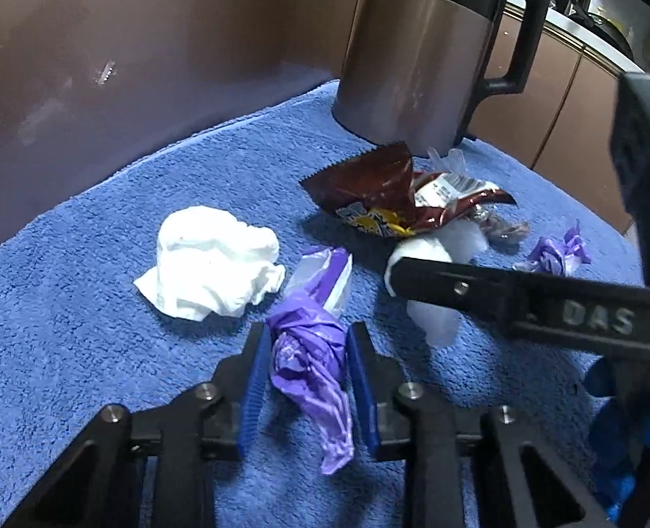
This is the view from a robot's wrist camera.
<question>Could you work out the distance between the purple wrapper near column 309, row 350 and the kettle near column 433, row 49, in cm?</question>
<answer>27.0 cm.</answer>
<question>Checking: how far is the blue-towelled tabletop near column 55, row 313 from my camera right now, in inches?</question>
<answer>4.6 in.</answer>
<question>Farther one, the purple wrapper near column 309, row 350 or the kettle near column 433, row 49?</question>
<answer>The kettle.</answer>
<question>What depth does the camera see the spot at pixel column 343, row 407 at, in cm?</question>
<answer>10.2 cm.</answer>
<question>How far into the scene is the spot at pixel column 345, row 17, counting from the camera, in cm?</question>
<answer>34.6 cm.</answer>
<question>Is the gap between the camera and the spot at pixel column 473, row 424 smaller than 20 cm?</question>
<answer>Yes.</answer>
